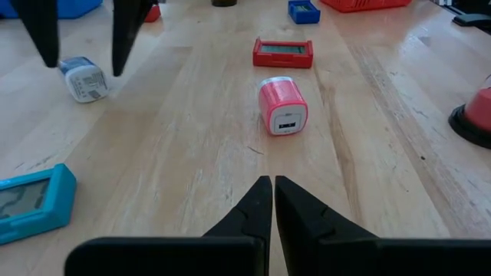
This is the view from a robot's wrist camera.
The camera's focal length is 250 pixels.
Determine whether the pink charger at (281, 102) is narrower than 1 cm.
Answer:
No.
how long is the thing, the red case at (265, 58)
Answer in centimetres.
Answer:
6.1 cm.
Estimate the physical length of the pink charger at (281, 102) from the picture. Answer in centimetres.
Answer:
4.4 cm.
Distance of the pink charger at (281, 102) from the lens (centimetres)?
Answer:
16.8 cm.
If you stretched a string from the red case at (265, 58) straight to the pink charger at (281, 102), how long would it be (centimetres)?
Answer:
10.9 cm.
